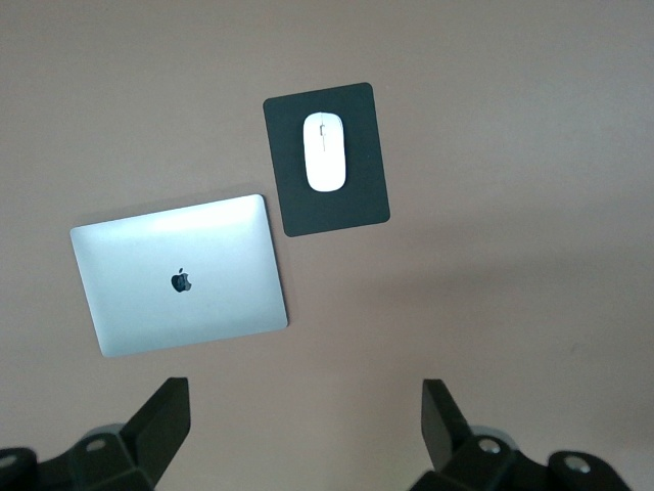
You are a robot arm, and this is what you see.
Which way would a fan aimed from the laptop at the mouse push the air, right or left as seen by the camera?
Right
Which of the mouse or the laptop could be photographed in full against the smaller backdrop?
The mouse
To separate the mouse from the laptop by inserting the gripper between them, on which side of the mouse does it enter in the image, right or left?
Left
